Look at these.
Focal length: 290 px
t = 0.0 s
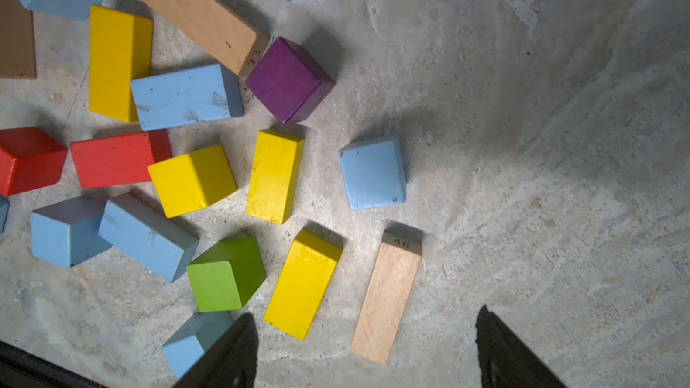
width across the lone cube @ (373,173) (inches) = 1.2
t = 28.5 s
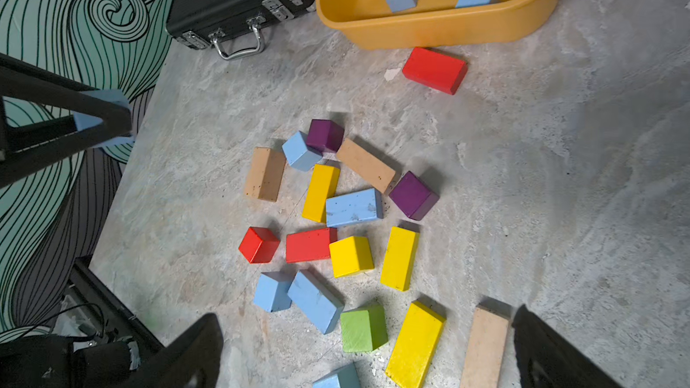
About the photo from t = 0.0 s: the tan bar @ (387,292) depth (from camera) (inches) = 7.0
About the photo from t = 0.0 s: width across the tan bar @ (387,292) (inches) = 1.0
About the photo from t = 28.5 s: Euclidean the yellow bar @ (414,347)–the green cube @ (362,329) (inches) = 1.8
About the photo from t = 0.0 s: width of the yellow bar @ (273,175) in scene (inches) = 1.1
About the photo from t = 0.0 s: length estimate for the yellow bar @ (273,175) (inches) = 2.0
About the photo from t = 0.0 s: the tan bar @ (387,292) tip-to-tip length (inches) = 3.3
